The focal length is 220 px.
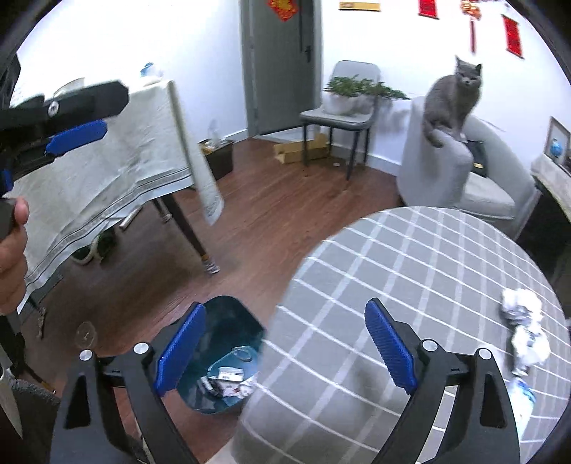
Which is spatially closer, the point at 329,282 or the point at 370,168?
the point at 329,282

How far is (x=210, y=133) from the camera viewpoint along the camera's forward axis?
1.34 metres

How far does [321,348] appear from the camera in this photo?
15.6 centimetres

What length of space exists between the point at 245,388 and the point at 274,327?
0.52 m

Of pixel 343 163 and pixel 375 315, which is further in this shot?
pixel 343 163

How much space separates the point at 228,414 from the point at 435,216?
0.70 m

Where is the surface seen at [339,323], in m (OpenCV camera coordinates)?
(0.046, 0.070, 0.171)

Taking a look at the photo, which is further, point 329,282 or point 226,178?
point 226,178

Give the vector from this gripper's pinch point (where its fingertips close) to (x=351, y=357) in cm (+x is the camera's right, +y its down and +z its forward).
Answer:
(5.1, 5.5, 1.9)

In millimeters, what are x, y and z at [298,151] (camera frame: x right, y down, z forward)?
(100, -683, 1580)

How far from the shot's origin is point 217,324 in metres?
0.53

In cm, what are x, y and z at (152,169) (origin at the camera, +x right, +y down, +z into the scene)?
(-32.2, -17.2, 44.2)

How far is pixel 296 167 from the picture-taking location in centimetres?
157.1

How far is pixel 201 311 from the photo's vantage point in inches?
3.98

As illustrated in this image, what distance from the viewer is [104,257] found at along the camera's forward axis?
3.085ft

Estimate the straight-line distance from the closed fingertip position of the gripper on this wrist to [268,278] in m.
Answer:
0.73

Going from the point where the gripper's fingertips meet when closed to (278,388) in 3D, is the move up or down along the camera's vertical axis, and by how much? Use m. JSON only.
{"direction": "down", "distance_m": 0.071}

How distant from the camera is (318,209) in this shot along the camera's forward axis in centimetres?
117.0

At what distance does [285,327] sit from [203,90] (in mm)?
2076

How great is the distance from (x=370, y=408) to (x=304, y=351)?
0.07m

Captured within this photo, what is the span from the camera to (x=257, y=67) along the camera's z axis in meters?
1.73

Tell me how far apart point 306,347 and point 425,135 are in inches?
35.07

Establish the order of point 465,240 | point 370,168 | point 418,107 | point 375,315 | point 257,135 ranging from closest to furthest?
1. point 375,315
2. point 465,240
3. point 418,107
4. point 370,168
5. point 257,135

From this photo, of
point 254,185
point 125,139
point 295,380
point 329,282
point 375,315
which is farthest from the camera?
point 254,185

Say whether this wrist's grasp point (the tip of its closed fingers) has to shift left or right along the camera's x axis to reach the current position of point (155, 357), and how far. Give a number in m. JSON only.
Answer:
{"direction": "left", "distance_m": 0.051}

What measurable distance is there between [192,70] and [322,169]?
1420 mm

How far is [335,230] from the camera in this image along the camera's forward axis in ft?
3.42
